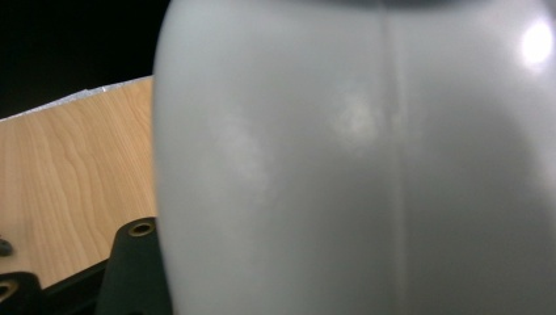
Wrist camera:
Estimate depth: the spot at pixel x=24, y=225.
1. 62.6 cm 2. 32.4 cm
2
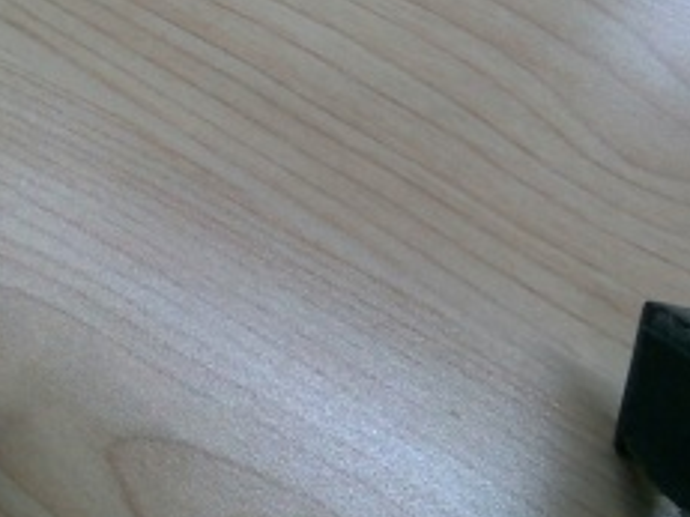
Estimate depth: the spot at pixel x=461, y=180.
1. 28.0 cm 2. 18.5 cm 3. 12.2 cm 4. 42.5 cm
3
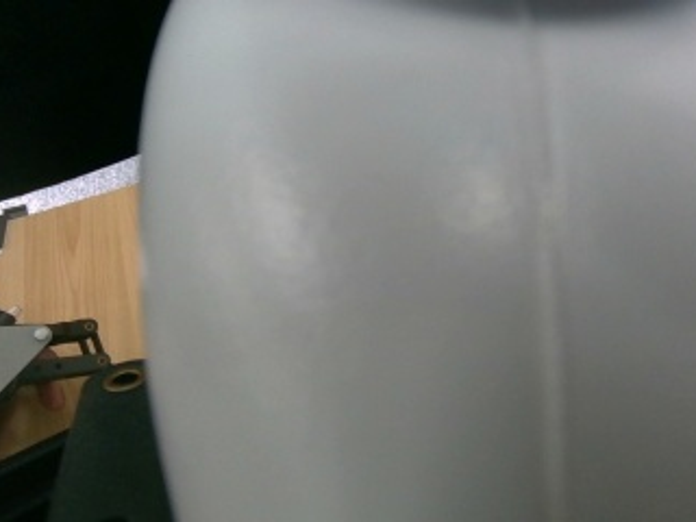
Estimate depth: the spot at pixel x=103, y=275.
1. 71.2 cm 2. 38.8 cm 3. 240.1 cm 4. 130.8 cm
2
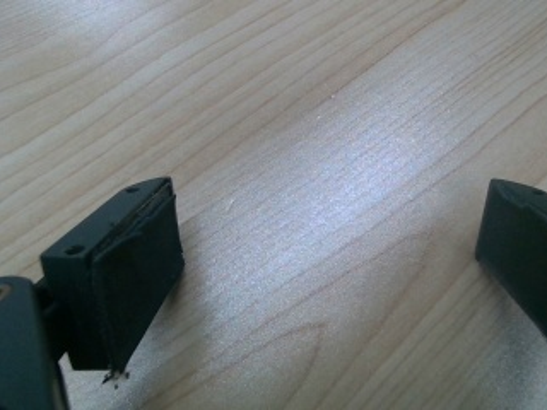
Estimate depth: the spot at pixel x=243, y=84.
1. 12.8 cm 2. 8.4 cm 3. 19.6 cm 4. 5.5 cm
1
